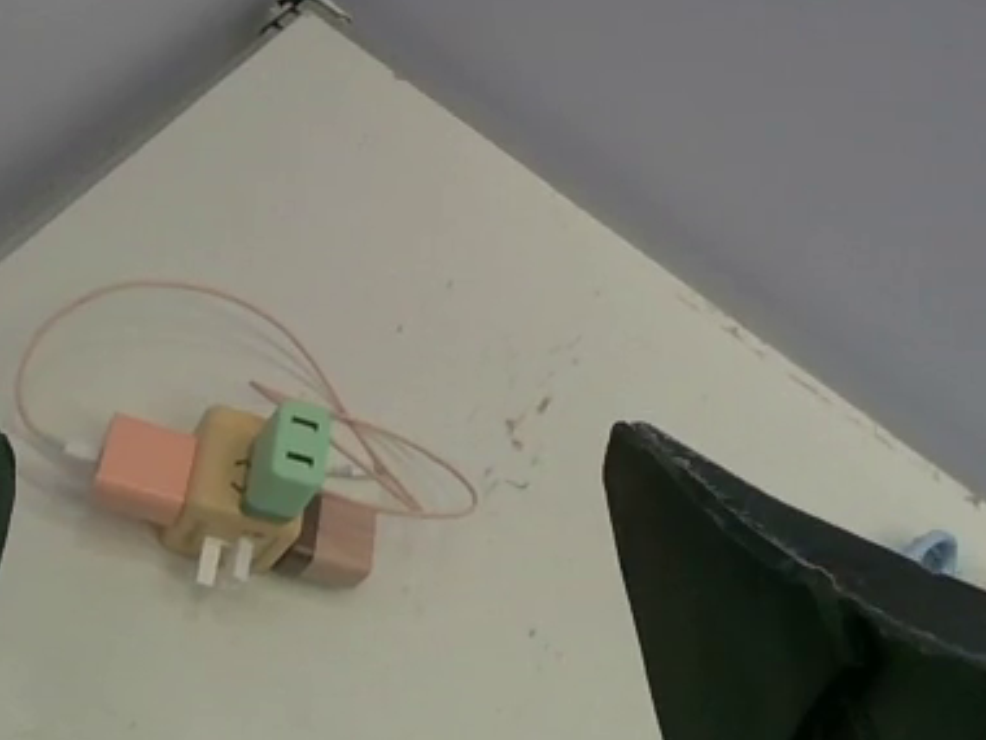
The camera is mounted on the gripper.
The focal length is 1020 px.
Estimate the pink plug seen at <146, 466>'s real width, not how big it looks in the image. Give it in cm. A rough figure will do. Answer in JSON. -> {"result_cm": 4}
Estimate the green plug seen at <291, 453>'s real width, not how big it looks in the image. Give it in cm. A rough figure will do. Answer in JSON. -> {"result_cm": 3}
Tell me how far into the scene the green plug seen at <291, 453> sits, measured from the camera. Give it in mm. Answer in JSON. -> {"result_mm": 441}
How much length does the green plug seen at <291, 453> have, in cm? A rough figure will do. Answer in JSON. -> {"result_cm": 5}
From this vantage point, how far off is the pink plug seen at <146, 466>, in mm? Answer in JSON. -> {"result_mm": 466}
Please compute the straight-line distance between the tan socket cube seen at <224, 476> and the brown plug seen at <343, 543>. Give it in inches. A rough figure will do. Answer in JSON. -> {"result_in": 3}
